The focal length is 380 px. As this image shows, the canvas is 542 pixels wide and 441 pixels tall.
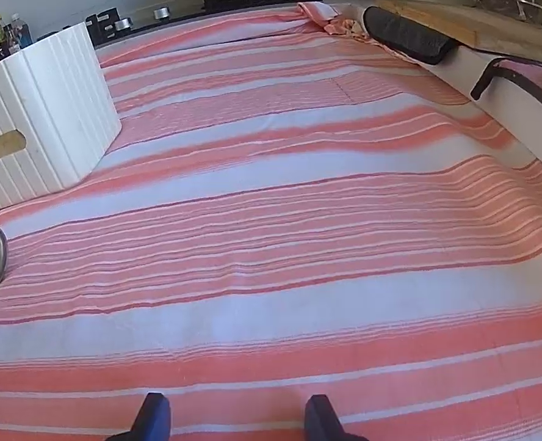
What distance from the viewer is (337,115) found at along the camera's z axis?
0.973ft

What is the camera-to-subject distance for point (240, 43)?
1.944 ft

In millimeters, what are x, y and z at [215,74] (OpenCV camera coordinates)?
(-66, -189, 451)

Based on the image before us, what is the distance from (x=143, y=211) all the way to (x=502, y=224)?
0.213 metres

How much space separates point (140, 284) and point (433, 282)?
140mm

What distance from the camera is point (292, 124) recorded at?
11.51 inches

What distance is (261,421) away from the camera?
0.117 meters

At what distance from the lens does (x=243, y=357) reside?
13.8 centimetres

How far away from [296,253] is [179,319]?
6.3 centimetres

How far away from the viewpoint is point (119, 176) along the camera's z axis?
0.273 m

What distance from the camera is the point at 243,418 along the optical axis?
0.118 meters

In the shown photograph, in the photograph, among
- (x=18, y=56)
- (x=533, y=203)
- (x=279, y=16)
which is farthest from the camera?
(x=279, y=16)

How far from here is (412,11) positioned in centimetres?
37.9

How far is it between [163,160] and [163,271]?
0.404ft

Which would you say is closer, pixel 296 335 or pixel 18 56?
pixel 296 335

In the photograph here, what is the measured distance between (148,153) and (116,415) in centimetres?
22.1

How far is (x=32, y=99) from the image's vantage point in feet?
0.752

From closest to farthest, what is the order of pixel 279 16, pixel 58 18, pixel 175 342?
pixel 175 342
pixel 279 16
pixel 58 18

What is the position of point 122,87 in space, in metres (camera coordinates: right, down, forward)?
(-0.210, -0.207, 0.502)

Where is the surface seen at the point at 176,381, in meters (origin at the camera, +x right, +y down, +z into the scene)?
(-0.036, 0.062, 0.132)

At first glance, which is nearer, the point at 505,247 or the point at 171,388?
the point at 171,388

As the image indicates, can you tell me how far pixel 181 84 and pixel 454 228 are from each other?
370mm

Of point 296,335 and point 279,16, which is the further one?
point 279,16
